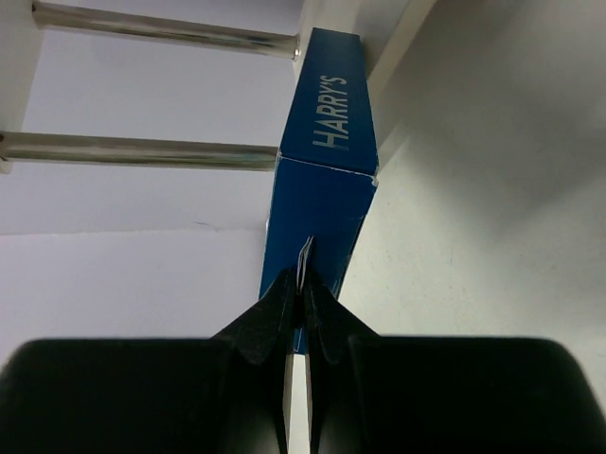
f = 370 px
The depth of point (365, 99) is 17.1 centimeters.
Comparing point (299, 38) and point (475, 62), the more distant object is point (299, 38).
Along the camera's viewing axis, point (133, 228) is 91.0 centimeters out.
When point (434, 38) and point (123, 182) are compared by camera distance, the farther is point (123, 182).
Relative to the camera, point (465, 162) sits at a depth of 25.4 centimeters.
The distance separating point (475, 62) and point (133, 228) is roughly 85.8 centimeters.
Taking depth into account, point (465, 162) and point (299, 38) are 26.9 centimeters apart.
